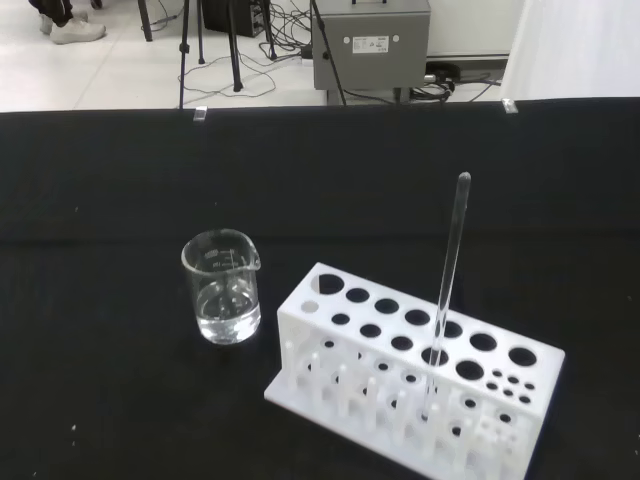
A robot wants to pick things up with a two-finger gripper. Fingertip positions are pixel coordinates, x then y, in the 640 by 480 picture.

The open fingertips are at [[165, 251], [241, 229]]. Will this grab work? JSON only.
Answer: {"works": false, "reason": "misses"}

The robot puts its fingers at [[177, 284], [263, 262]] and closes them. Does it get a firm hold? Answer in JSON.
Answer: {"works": true}

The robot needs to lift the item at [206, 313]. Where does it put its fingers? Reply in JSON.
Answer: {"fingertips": [[175, 280], [267, 264]]}

